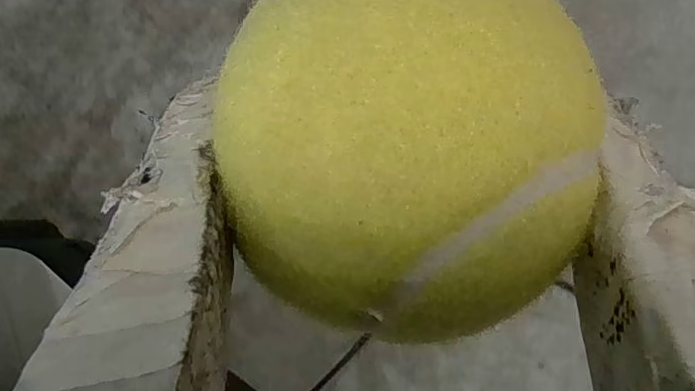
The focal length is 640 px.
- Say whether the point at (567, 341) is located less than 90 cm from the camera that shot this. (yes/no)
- yes
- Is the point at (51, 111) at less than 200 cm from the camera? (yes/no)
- yes
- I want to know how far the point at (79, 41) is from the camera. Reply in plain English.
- The z-distance from the camera to the point at (79, 41) is 64.8 cm.
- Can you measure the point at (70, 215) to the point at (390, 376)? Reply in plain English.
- Between the point at (70, 215) and the point at (390, 376), the distance is 35.9 cm.
